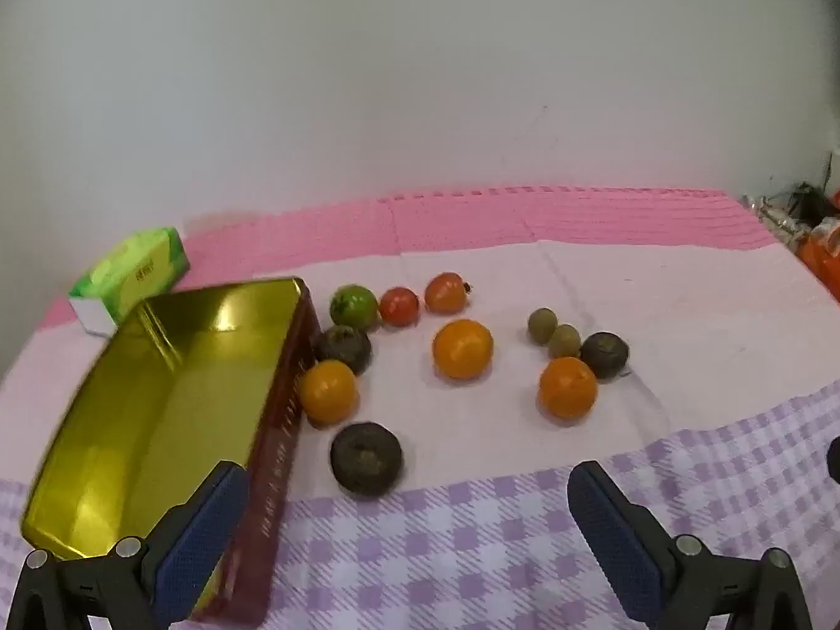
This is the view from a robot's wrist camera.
After a horizontal mirror of the image, is the green tissue pack found to the right or left of the green fruit located at (353, 303)?

Right

Suppose a laser rangefinder on the camera measures both. Which reflection returns later, the green tissue pack or the dark wrinkled fruit located at (367, 454)?

The green tissue pack

Slicing the image top to bottom at a point between the dark wrinkled fruit located at (367, 454) and the green tissue pack, would the green tissue pack be in the right or left half?

Left

If a function returns true when its first argument is farther from the camera, does `check(the dark wrinkled fruit located at (367, 454), the green tissue pack)` return true?

No

Turn the image a quarter turn counterclockwise. Which of the green tissue pack or the dark wrinkled fruit located at (367, 454) would then be further right?

The dark wrinkled fruit

